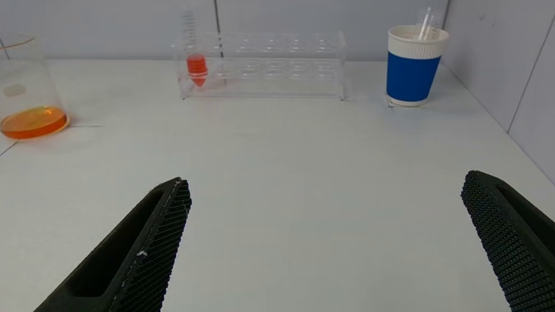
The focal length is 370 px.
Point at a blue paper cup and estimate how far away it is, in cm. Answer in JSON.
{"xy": [413, 54], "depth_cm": 45.5}
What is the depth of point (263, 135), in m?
0.44
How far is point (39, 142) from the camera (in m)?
0.43
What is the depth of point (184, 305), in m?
0.25
